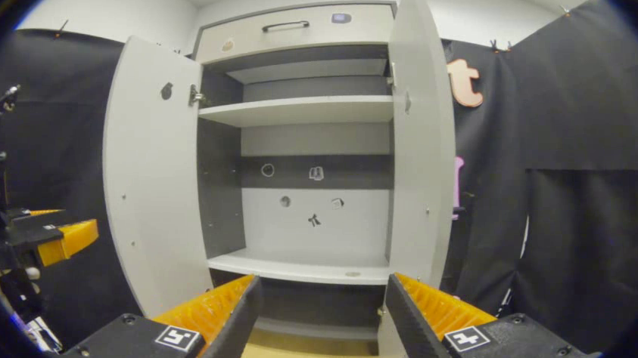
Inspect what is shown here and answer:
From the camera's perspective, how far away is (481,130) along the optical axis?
0.94 metres

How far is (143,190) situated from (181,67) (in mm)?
327

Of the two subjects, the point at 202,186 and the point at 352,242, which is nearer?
the point at 202,186

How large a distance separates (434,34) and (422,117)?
11.9 centimetres

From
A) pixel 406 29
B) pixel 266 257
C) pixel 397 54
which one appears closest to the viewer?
pixel 406 29

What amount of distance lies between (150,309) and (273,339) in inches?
19.78

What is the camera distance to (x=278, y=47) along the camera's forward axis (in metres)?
0.49

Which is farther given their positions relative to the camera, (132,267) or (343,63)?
(343,63)

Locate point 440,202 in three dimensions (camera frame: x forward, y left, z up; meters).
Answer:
(0.216, -0.119, -0.025)

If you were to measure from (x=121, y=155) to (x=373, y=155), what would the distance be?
0.72 m

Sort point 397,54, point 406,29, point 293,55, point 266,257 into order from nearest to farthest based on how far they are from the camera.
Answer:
point 406,29 → point 397,54 → point 293,55 → point 266,257

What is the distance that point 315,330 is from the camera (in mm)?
606

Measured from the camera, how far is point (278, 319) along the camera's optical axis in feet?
2.17

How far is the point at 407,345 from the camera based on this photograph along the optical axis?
0.290 ft

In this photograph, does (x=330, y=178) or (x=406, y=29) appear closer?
(x=406, y=29)

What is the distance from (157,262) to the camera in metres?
0.41

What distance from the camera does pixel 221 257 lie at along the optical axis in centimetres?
68.0

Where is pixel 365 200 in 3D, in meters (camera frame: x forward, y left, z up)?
(0.828, -0.160, -0.085)

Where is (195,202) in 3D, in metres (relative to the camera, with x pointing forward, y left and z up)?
(0.568, 0.319, -0.066)

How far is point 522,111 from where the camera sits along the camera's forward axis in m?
0.88

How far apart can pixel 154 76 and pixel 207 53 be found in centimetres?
20.6

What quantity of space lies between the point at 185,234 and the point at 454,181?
0.58m

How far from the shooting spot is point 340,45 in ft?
1.59
